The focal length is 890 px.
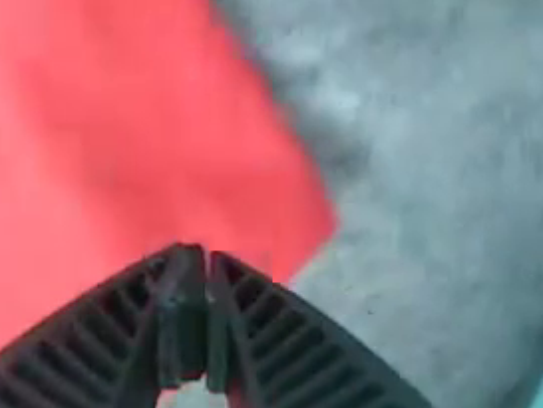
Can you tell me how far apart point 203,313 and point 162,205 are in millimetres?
58

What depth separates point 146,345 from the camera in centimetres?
11.4

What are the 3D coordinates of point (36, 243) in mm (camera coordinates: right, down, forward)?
(-47, 8, 179)

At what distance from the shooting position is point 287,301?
0.118 meters

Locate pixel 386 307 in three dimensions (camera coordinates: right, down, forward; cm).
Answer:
(2.4, 2.1, 19.0)

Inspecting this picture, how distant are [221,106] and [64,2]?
0.115 feet

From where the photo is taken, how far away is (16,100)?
169 millimetres

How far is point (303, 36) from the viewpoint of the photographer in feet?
0.550

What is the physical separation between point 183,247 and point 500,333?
0.293ft

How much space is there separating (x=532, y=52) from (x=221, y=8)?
2.38 inches

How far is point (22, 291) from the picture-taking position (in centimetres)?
18.3

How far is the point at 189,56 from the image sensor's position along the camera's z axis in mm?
168

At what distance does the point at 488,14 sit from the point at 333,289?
0.208 ft

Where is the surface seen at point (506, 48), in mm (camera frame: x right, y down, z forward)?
(45, -30, 171)

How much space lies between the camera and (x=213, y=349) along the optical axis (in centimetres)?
12.1

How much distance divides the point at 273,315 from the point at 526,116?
8.2 cm

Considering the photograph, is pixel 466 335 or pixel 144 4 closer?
pixel 144 4

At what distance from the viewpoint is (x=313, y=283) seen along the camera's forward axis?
18.7 cm

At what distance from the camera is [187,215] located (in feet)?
0.583
